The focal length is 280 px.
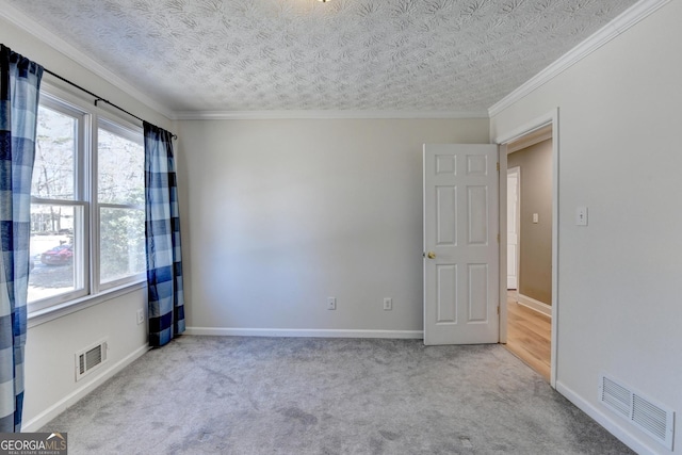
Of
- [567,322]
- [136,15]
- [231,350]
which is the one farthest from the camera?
[231,350]

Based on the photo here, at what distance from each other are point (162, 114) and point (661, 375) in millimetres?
4161

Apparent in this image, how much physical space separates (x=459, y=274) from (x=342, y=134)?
186 cm

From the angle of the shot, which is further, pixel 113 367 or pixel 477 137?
pixel 477 137

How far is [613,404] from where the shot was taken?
1.63m

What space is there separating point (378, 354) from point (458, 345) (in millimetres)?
820

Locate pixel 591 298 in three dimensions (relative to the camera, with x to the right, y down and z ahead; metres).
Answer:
(1.59, 0.45, 1.78)

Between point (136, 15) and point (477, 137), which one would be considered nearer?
point (136, 15)

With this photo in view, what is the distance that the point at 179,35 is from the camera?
5.63ft

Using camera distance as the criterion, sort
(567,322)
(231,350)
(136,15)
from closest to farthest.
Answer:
(136,15) → (567,322) → (231,350)

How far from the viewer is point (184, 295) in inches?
120

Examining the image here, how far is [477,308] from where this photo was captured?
278 cm

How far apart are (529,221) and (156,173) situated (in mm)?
4690

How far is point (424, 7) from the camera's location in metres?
1.49

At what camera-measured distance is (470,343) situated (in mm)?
2777

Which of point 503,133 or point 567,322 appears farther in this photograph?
point 503,133

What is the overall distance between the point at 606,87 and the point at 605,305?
1.30m

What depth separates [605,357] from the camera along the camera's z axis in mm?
1681

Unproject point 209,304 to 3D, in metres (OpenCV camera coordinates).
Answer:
(-1.43, 0.83, 3.04)

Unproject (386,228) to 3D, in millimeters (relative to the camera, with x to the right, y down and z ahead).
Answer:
(483, 11, 2988)

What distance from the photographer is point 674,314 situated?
4.43ft

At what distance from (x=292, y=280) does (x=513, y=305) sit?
3316mm

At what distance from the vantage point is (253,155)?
9.82 feet
